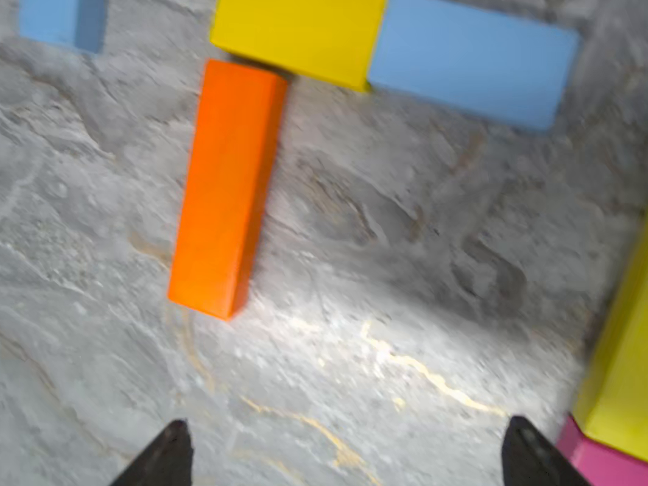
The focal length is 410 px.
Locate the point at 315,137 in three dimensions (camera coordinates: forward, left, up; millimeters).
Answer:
(157, 3, 39)

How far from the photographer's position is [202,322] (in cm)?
18.3

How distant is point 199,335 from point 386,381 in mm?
81

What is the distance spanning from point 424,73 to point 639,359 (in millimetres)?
107

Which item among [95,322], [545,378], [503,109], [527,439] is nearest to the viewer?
[527,439]

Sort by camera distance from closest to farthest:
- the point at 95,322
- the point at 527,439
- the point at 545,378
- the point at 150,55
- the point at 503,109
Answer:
the point at 527,439 < the point at 503,109 < the point at 545,378 < the point at 150,55 < the point at 95,322

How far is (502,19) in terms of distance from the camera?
119mm

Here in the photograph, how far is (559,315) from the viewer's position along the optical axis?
0.140 meters

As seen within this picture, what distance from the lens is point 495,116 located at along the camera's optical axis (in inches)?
4.87

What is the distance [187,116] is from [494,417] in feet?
0.535

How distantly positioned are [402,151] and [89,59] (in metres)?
0.141

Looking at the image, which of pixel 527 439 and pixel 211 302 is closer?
pixel 527 439

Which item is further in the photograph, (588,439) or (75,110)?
(75,110)

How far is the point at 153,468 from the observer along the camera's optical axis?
0.274 ft

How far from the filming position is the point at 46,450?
0.219 m

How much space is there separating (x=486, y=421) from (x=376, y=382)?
4.3 centimetres

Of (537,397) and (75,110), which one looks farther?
(75,110)

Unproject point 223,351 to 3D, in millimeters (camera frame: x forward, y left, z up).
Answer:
(182, 42, -42)

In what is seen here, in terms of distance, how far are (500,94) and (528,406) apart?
10.4cm

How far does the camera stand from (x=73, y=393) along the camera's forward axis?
20.9 cm

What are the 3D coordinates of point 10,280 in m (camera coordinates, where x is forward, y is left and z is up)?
(0.212, 0.150, -0.016)

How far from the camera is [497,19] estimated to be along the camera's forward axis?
0.392 ft

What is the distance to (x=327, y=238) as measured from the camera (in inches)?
6.36
